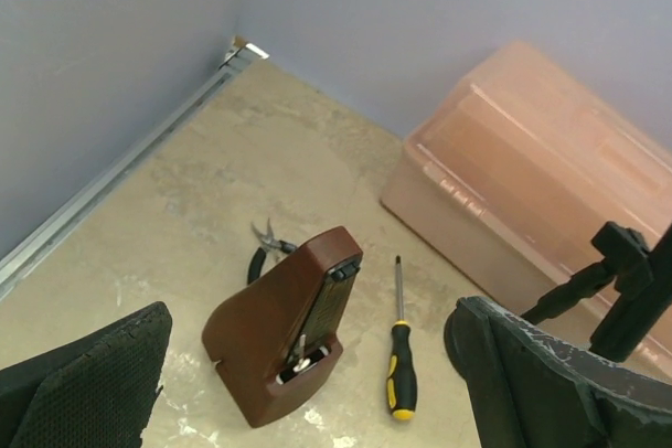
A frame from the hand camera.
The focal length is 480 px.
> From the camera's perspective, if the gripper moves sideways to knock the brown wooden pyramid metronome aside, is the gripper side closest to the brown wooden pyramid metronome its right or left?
Left.
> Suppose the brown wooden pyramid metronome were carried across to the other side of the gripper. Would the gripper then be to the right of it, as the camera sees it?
No.
